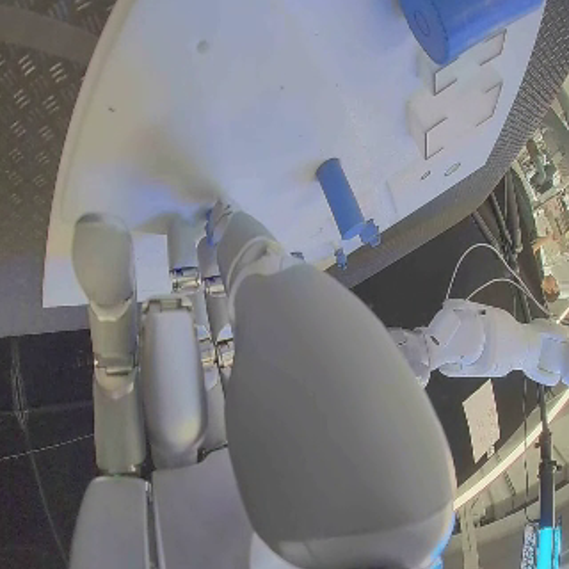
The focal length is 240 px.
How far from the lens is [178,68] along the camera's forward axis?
0.065 metres

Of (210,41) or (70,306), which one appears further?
(70,306)

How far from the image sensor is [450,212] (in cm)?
47.3

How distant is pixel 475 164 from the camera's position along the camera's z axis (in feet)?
0.876

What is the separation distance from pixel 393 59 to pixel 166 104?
11.0cm

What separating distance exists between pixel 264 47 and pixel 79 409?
2.621 ft

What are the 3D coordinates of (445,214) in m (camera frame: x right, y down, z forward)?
(0.364, -0.130, 0.468)

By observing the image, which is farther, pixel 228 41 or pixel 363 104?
pixel 363 104

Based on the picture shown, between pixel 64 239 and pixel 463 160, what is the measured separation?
38.3 cm

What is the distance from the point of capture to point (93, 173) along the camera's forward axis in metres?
0.081

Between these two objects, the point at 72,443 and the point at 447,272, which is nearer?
the point at 72,443

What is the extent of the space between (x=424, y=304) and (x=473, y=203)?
1.082 feet

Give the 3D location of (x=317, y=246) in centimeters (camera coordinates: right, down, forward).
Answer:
(4.1, -3.8, 29.9)

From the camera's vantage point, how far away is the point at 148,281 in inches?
7.52

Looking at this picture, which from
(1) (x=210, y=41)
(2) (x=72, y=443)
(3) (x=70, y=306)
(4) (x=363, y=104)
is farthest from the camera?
(2) (x=72, y=443)

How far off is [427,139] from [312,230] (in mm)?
135

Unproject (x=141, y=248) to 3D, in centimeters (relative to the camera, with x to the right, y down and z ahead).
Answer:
(-9.8, -2.1, 14.7)

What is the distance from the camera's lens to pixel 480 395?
0.905 metres

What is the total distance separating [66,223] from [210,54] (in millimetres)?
100

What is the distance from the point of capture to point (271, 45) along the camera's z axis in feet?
0.239

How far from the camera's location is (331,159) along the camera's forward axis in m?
0.142

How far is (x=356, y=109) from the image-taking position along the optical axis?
0.121 meters

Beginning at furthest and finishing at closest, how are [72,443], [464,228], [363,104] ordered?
[464,228], [72,443], [363,104]
